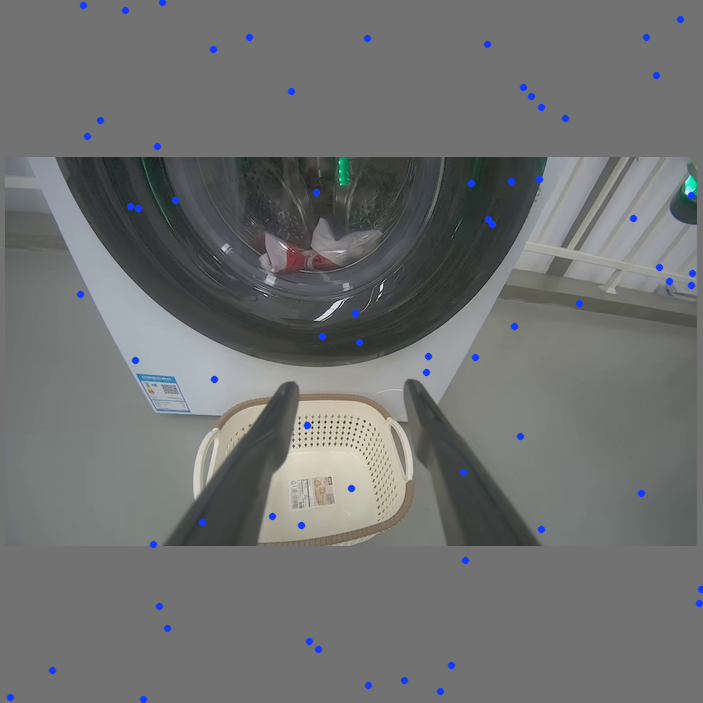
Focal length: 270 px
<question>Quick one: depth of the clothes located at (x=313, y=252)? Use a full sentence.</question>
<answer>The camera sees the clothes located at (x=313, y=252) at a depth of 42.9 cm.</answer>
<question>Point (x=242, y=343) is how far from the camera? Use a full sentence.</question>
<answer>The camera sees point (x=242, y=343) at a depth of 37.4 cm.</answer>
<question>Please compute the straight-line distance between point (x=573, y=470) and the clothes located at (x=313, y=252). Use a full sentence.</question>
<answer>The Euclidean distance from point (x=573, y=470) to the clothes located at (x=313, y=252) measures 72.0 cm.</answer>
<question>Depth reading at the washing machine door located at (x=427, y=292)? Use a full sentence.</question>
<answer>The washing machine door located at (x=427, y=292) lies at roughly 33.3 cm from the camera.</answer>
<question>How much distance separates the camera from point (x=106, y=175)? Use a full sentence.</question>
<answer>The camera is separated from point (x=106, y=175) by 24.4 cm.</answer>
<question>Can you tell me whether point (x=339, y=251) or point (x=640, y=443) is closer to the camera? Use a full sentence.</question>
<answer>Weighing point (x=339, y=251) against point (x=640, y=443) for camera distance, the nearer is point (x=339, y=251).</answer>
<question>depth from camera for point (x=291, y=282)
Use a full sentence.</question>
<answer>Relative to the camera, point (x=291, y=282) sits at a depth of 39.6 cm.</answer>
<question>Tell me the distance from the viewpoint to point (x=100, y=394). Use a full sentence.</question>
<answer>Point (x=100, y=394) appears at a camera distance of 59.0 cm.</answer>
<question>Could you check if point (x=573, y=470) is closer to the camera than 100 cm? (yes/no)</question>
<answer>yes</answer>
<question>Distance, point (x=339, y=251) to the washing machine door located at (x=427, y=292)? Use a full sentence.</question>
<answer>A straight line from point (x=339, y=251) to the washing machine door located at (x=427, y=292) would be 17.3 cm long.</answer>
